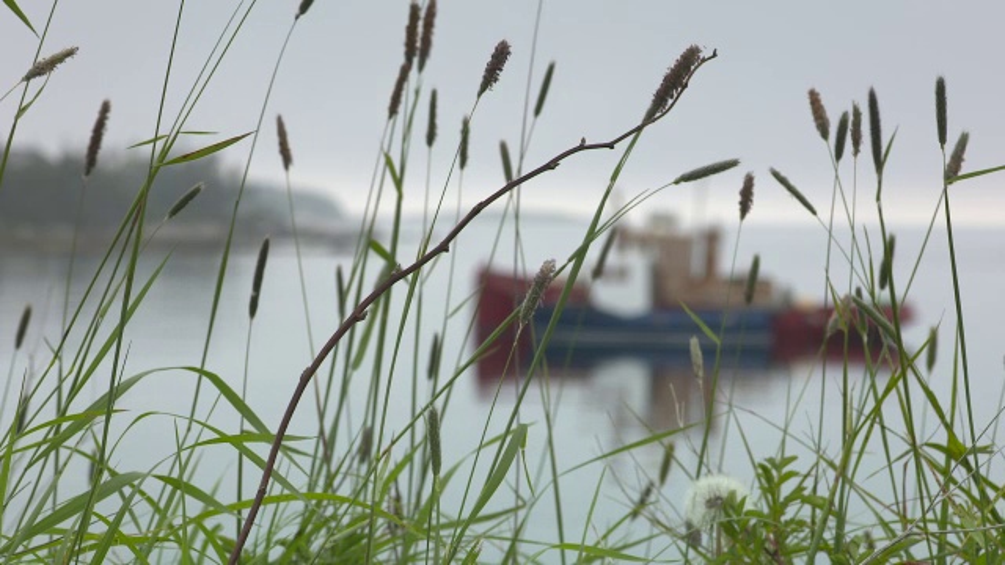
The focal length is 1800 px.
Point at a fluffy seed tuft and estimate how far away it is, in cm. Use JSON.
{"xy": [96, 137], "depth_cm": 160.2}
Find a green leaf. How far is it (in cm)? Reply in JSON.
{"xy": [206, 151], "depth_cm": 126.5}
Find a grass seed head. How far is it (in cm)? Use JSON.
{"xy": [875, 129], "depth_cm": 149.3}
